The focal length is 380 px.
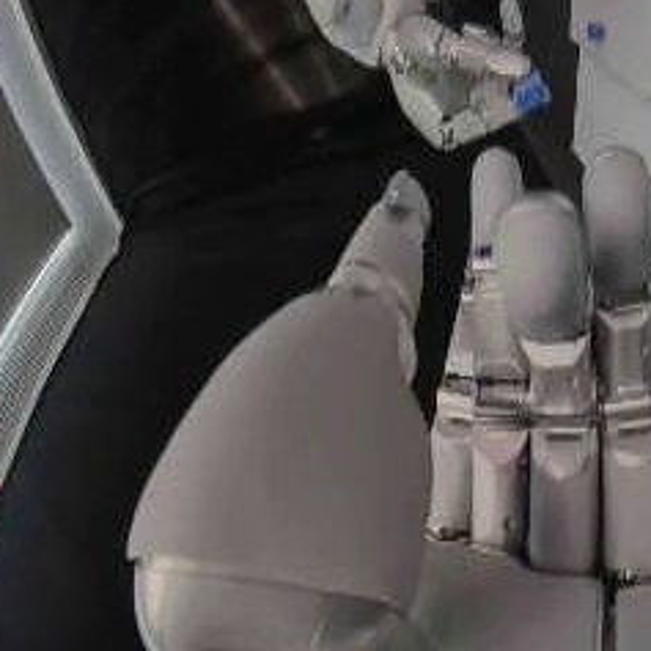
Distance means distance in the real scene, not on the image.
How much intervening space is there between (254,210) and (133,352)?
63.6 cm

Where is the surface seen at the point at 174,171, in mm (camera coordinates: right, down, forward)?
(-693, -540, 1586)

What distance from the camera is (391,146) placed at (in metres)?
1.452

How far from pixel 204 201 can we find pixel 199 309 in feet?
2.006

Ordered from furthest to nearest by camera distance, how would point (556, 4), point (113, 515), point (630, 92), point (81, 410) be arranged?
point (81, 410), point (113, 515), point (556, 4), point (630, 92)

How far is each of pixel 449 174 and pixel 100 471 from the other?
53.22 inches

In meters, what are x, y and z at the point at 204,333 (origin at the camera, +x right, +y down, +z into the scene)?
(-0.381, 0.020, 1.161)

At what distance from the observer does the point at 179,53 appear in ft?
4.110

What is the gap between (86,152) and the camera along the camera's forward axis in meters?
1.495

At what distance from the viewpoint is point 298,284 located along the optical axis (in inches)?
45.11

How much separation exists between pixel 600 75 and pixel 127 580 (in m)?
1.114

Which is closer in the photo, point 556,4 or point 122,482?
point 556,4

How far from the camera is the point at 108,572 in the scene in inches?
31.26

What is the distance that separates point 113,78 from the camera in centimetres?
124.2

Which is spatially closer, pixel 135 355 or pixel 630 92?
pixel 630 92

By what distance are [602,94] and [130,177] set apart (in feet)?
5.976

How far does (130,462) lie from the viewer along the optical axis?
3.164 ft

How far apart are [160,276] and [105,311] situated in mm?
282

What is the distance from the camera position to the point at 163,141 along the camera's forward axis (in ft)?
4.909

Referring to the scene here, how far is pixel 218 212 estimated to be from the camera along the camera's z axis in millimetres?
1571

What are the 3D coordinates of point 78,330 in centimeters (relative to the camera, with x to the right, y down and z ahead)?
(-106.5, 1.9, 144.4)

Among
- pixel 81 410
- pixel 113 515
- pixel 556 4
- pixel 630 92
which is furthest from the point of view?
pixel 81 410

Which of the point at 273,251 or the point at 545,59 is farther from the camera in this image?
the point at 273,251
